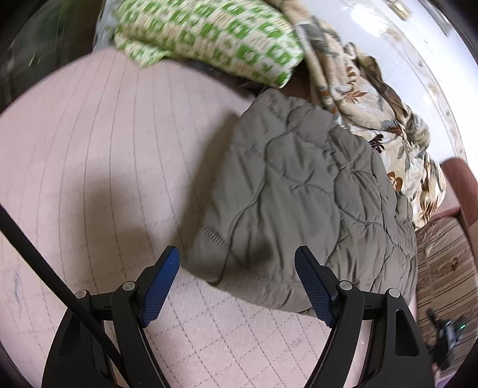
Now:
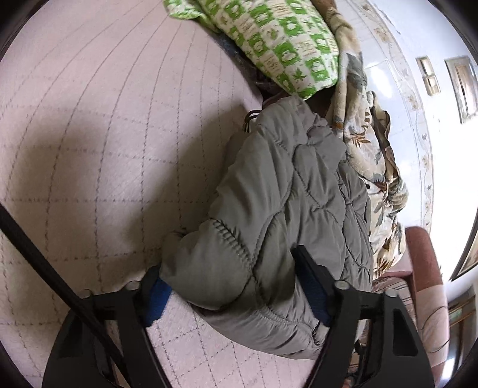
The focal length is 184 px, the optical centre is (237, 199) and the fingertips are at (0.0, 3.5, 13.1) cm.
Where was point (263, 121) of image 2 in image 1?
[232, 138]
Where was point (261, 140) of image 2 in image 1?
[228, 158]
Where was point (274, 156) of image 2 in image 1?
[243, 163]
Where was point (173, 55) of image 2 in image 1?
[159, 102]
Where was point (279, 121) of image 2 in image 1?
[247, 129]
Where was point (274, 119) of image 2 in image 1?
[243, 130]
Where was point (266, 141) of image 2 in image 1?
[234, 156]
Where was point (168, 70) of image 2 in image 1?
[161, 118]
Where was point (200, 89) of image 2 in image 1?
[192, 120]
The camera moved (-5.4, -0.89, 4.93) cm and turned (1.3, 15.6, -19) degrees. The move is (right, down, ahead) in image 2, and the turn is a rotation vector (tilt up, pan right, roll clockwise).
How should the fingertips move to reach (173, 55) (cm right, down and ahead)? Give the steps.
In image 1: (159, 102)
Lens distortion: too large to triangulate
Depth by eye ≈ 18.9 cm
Right of the camera ≈ -9.1 cm
Down from the camera ≈ -20.4 cm
Offset = (right, down, depth) − fingertips = (-9.1, -20.4, 18.9) − (0.0, 3.5, 13.1) = (-9.1, -23.9, 5.8) cm
Would closing now pinch that exact spot? no
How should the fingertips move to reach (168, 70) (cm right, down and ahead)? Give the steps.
In image 1: (161, 118)
Lens distortion: too large to triangulate
Depth by eye ≈ 17.6 cm
Right of the camera ≈ -8.7 cm
Down from the camera ≈ -16.0 cm
Offset = (right, down, depth) − fingertips = (-8.7, -16.0, 17.6) − (0.0, 3.5, 13.1) = (-8.7, -19.5, 4.5) cm
Would closing now pinch that exact spot? no
